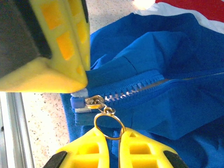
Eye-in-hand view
The arm brings its fingertips to the metal slider at x=93, y=102 by translating the gripper 0.5 inches left, 1.0 inches up and 0.1 inches forward.
